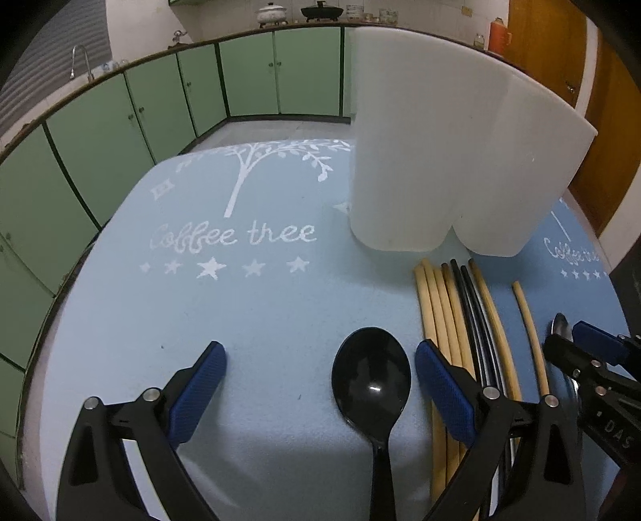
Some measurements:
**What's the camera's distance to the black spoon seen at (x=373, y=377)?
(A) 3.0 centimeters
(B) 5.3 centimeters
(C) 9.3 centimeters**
(C) 9.3 centimeters

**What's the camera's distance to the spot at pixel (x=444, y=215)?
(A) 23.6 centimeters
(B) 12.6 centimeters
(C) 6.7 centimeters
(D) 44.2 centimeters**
(B) 12.6 centimeters

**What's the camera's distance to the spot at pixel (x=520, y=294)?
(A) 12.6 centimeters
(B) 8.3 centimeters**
(A) 12.6 centimeters

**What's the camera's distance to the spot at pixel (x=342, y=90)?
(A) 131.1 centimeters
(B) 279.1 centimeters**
(A) 131.1 centimeters

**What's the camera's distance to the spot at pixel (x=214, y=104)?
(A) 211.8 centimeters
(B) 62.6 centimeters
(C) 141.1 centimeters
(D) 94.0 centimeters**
(C) 141.1 centimeters

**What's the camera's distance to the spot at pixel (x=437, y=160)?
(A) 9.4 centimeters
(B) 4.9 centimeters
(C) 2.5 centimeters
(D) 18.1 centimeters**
(A) 9.4 centimeters

